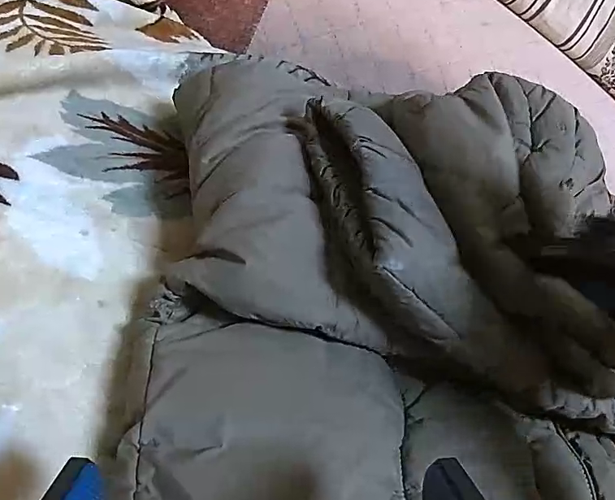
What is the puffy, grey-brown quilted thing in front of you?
It looks like a padded jacket or similar puffy garment.
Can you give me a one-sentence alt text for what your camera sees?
A puffy grey-brown padded garment lies rumpled on a cream blanket with a leaf pattern, with two gripper fingertips at the bottom edge.
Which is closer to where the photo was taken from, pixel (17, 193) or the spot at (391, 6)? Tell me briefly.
pixel (17, 193)
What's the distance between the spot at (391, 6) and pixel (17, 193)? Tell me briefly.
That's roughly 43.5 cm.
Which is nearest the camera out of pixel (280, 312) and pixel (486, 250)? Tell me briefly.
It's pixel (280, 312).
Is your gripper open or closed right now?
It is open, with its two fingertips well apart at the bottom of the view.
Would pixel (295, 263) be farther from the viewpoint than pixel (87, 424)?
yes
